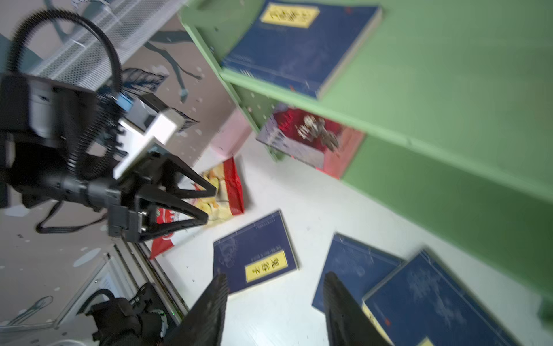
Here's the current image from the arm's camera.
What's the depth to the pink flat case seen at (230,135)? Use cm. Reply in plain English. Maybe 60.7 centimeters.
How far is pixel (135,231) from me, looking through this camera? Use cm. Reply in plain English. 21.4 centimeters or so.
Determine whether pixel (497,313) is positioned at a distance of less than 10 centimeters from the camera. no
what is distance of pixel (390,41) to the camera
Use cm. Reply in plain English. That's 20.8 centimeters.
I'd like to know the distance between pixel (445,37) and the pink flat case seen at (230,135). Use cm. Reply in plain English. Roughly 51.9 centimeters.
